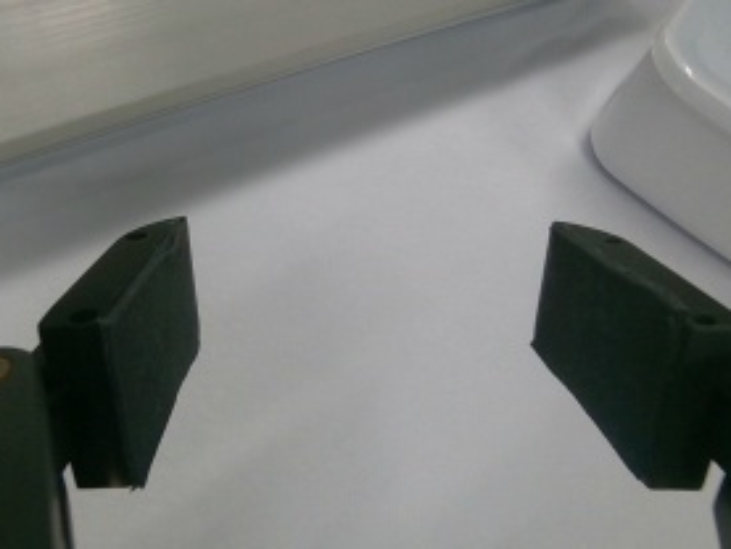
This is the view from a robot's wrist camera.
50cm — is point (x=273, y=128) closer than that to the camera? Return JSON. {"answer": true}
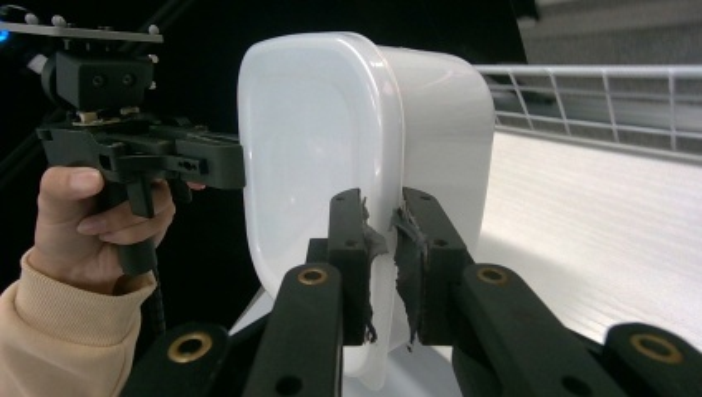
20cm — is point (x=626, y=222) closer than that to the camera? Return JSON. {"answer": false}
